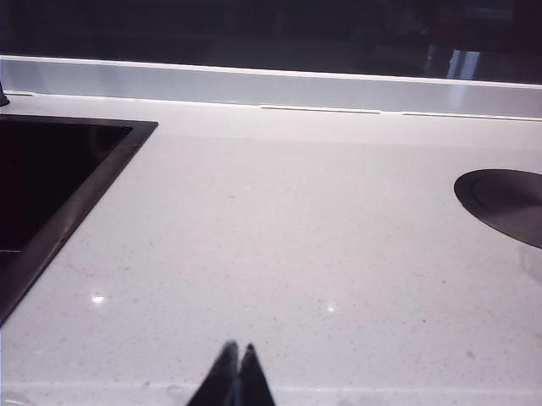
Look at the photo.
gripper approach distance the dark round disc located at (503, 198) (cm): 28
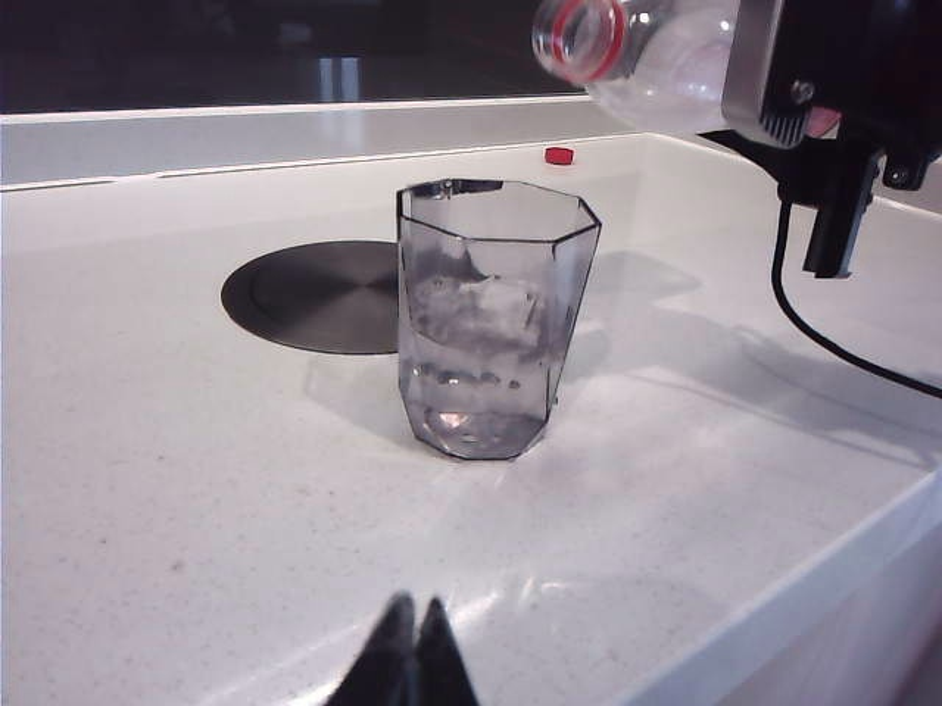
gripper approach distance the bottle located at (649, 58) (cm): 21
